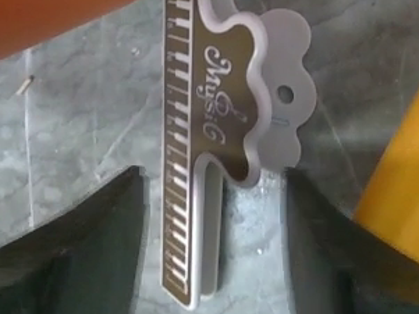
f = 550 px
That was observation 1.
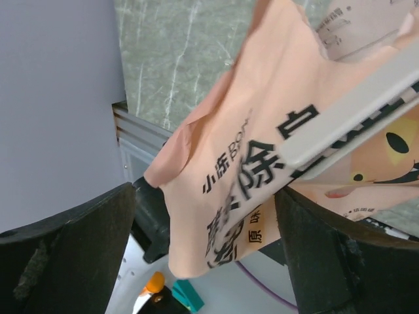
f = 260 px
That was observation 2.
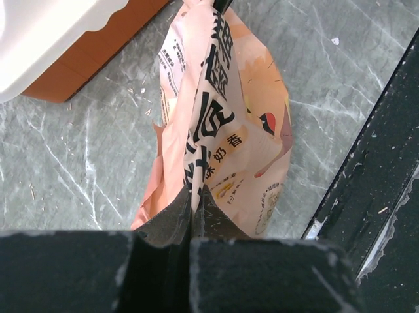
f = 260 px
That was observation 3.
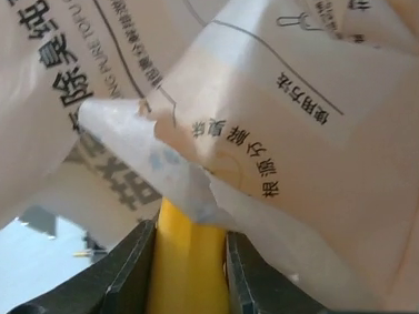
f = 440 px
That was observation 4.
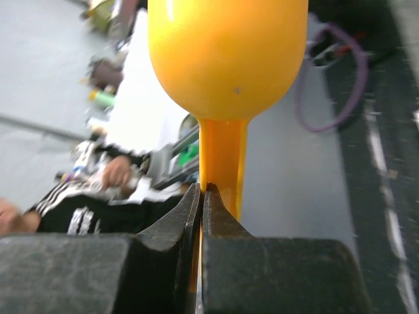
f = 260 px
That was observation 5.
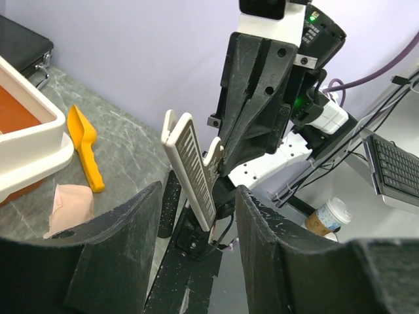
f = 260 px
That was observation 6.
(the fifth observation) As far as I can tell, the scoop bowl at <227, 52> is 8.2 cm from the camera.
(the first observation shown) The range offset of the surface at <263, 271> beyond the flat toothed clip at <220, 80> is 3.1 cm.
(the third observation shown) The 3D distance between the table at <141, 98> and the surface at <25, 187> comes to 19.7 cm.
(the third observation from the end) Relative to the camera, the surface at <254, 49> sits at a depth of 12.8 cm.
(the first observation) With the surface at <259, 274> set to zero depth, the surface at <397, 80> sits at -4.1 cm.
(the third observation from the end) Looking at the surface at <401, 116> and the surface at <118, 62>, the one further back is the surface at <118, 62>.
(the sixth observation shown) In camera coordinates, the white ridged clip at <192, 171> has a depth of 14.1 cm.
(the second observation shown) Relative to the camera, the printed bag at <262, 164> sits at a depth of 11.3 cm.
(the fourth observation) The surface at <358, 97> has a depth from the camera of 13.3 cm.
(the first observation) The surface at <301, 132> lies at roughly 15.0 cm from the camera.
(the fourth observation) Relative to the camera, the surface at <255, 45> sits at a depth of 12.8 cm.
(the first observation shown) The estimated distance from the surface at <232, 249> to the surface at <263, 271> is 1.2 cm.
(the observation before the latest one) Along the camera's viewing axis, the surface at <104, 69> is 232.0 cm out.
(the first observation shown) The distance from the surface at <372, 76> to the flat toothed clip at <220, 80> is 3.9 cm.
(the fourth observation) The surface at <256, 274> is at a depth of 9.5 cm.
